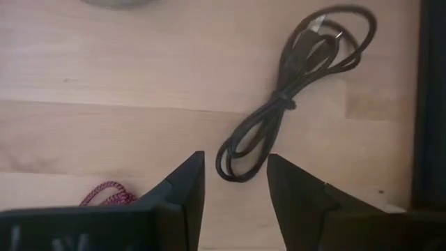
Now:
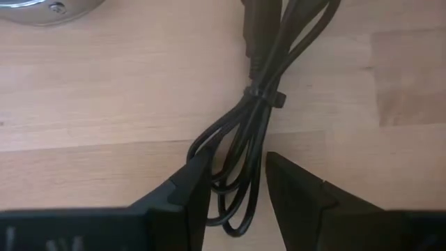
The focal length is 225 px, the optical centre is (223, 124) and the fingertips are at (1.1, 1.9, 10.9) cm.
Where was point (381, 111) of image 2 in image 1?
[347, 107]
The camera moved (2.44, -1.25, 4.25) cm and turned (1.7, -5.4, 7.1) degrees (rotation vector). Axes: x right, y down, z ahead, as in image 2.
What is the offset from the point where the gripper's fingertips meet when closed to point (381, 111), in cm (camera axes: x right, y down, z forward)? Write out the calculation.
Match in image 1: (347, 107)
Lens distortion: small, but the parallax is too slight for a reliable depth
Estimated depth ≈ 10.8 cm
Right of the camera = (x - centre x) · depth / focal length = (381 - 223) · 10.8 / 225 = 7.6 cm
Down from the camera = (y - centre y) · depth / focal length = (111 - 124) · 10.8 / 225 = -0.6 cm
Offset = (right, down, depth) - fingertips = (7.6, -0.6, 10.8) - (1.1, 1.9, 10.9) = (6.5, -2.5, -0.1) cm
Between the fingers? no
